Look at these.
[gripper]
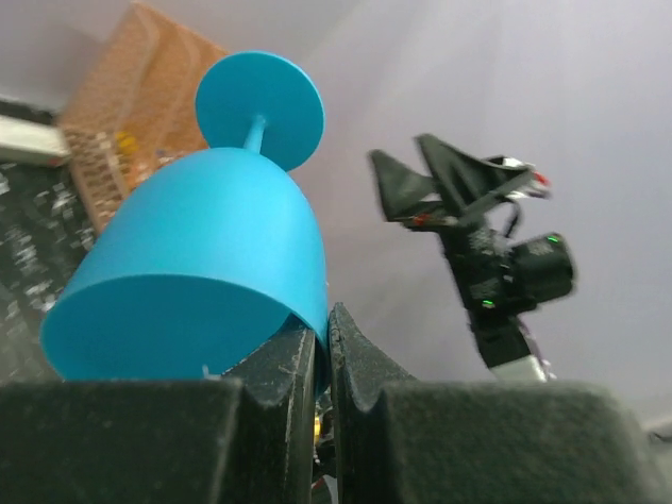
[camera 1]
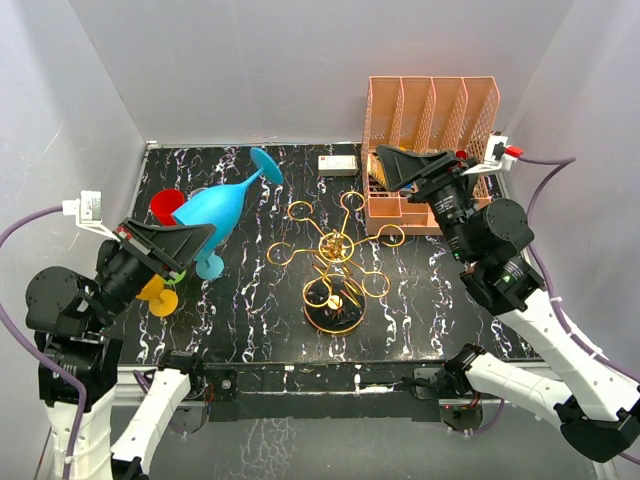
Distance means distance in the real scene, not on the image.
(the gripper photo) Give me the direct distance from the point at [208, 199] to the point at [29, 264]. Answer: Roughly 563mm.
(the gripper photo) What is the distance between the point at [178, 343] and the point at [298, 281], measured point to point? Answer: 57mm or so.
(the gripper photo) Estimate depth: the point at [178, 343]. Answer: 144mm.
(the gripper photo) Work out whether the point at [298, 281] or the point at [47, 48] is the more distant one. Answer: That's the point at [47, 48].
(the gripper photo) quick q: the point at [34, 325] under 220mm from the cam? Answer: No.
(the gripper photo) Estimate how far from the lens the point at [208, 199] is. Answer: It's 123mm away.
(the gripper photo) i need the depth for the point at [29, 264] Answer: 544mm from the camera.
